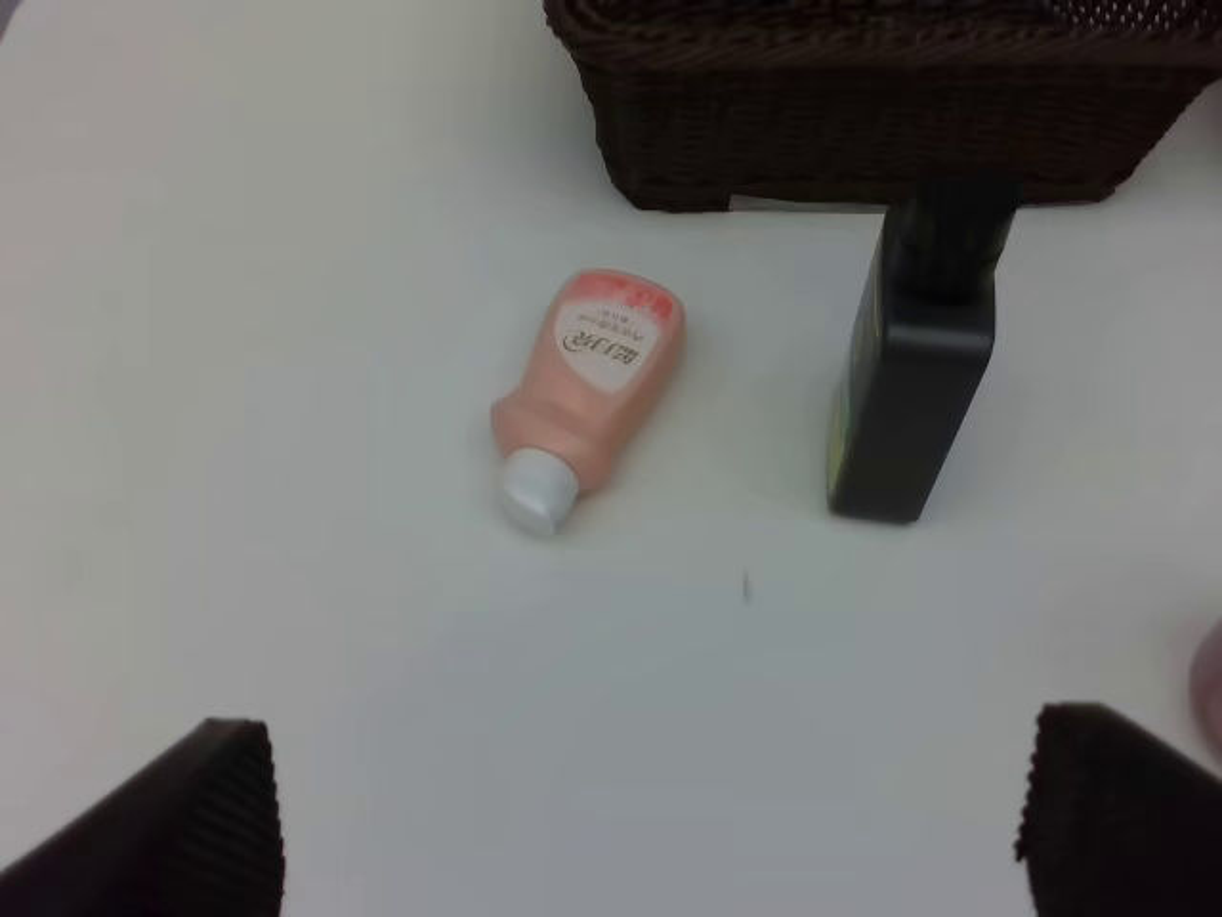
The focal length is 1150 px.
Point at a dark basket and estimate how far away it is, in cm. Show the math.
Position in the image: (787, 100)
Edges: (594, 106), (1184, 106)
Apparent span = 1184 - 594 = 590 px
Physical span ≈ 24.3 cm
Distance from the camera = focal length * physical span / apparent span = 1150 * 24.3 / 590 = 47.4 cm
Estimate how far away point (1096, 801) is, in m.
0.106
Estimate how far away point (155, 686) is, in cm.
38.7
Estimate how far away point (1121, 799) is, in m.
0.102
